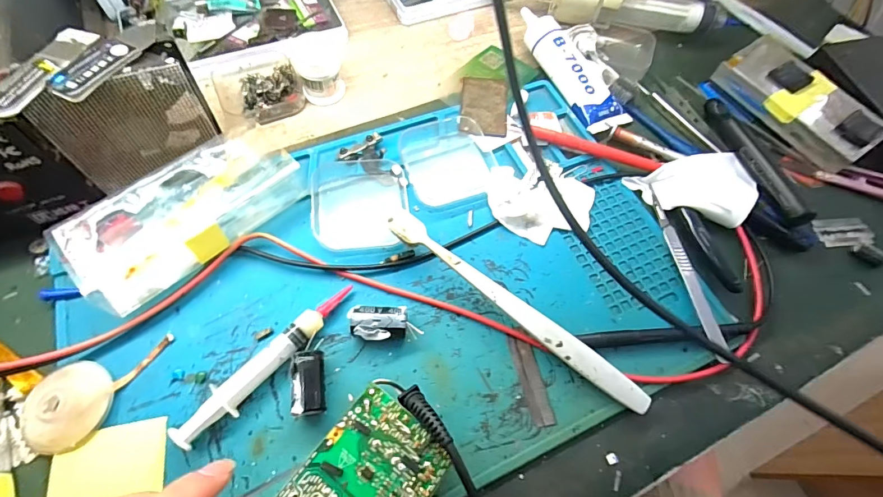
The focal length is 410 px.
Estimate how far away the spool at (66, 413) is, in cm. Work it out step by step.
Edge pixels: (26, 444), (106, 369)
True span ≈ 5.7 cm
Apparent span = √((106 − 26)² + (444 − 369)²) = 110 px
Distance = focal length × true span ÷ apparent span = 410 × 5.7 ÷ 110 = 21.2 cm
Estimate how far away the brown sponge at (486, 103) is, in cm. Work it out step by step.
Edge pixels: (484, 78), (484, 136)
True span ≈ 4.6 cm
Apparent span = 136 − 78 = 58 px
Distance = focal length × true span ÷ apparent span = 410 × 4.6 ÷ 58 = 32.5 cm
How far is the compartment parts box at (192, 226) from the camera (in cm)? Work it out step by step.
Edge pixels: (78, 291), (289, 154)
True span ≈ 15.7 cm
Apparent span = √((289 − 78)² + (291 − 154)²) = 252 px
Distance = focal length × true span ÷ apparent span = 410 × 15.7 ÷ 252 = 25.5 cm
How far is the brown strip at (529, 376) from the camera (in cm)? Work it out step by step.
Edge pixels: (518, 339), (545, 427)
True span ≈ 5.4 cm
Apparent span = √((545 − 518)² + (427 − 339)²) = 92 px
Distance = focal length × true span ÷ apparent span = 410 × 5.4 ÷ 92 = 24.1 cm
